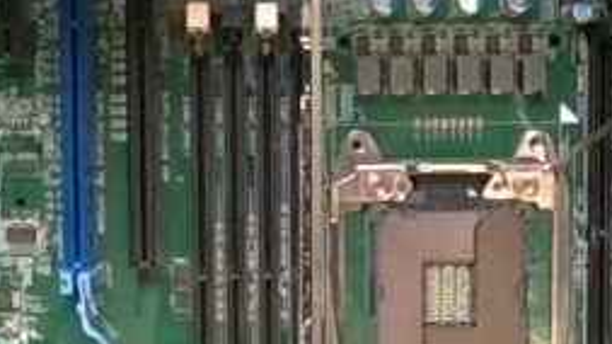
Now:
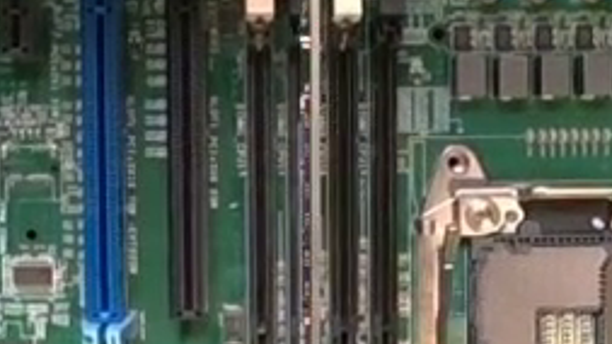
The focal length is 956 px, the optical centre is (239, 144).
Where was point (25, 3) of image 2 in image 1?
[15, 18]
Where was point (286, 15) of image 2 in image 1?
[220, 28]
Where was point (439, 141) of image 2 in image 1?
[344, 127]
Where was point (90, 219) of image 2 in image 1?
[67, 189]
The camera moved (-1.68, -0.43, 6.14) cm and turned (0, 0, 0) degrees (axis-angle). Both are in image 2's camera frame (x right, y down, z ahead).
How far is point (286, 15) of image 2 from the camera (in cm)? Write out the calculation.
In image 1: (220, 28)
Lens distortion: small
Corrected for the turn = (220, 28) rotated by (0, 0, 0) degrees = (220, 28)
Parallax in x = 220 - 286 = -66 px
Pixels from centre = 220 - 239 = -19 px
Depth = (focal length · move right - pixels from centre · move ahead) / parallax = (956 · (-1.68) - (-19) · 6.14) / (-66) = (-1606.08 - (-116.66)) / (-66) = -1489.42 / (-66) = 22.6 cm
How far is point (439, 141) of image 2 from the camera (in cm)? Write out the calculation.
In image 1: (344, 127)
Lens distortion: small
Corrected for the turn = (344, 127) rotated by (0, 0, 0) degrees = (344, 127)
Parallax in x = 344 - 439 = -95 px
Pixels from centre = 344 - 239 = 105 px
Depth = (focal length · move right - pixels from centre · move ahead) / parallax = (956 · (-1.68) - 105 · 6.14) / (-95) = (-1606.08 - 644.7) / (-95) = -2250.78 / (-95) = 23.7 cm
